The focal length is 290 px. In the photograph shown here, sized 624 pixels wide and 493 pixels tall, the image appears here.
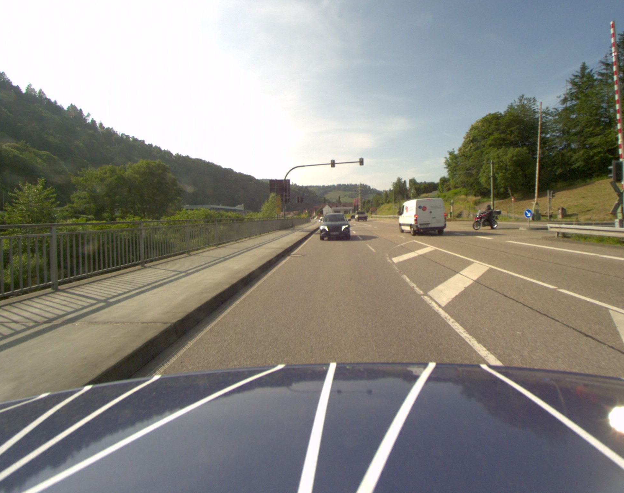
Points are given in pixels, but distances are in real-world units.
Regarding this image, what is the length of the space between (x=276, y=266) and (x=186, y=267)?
9.12 ft

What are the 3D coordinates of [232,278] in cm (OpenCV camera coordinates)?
(-190, 74, 741)

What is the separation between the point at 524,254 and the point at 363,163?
22.2 meters

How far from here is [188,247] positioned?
1048 centimetres

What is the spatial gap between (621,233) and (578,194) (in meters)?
36.4

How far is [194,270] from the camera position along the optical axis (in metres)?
8.33

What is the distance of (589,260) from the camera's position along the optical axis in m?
7.74

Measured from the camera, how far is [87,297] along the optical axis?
5.79 m

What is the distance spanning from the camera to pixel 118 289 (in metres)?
6.46

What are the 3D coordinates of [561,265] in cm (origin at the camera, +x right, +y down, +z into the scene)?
(664, 52, 739)

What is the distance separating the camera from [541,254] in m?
9.01

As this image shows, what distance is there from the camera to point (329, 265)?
30.2 ft

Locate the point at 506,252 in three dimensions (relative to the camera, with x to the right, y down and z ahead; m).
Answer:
(6.88, 0.20, 9.90)

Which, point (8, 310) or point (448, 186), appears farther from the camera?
point (448, 186)

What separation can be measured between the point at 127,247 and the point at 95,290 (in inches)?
60.9

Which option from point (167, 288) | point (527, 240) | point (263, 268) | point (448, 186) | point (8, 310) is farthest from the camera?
point (448, 186)

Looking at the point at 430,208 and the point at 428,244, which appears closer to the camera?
the point at 428,244

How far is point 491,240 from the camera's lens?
43.9ft

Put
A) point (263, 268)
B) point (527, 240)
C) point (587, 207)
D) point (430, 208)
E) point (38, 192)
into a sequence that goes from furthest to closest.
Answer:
point (38, 192)
point (587, 207)
point (430, 208)
point (527, 240)
point (263, 268)

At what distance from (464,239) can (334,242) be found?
6972 millimetres

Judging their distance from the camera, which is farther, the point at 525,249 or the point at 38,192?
the point at 38,192

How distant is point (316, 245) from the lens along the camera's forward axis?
1584 cm

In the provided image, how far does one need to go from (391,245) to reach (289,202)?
742 inches
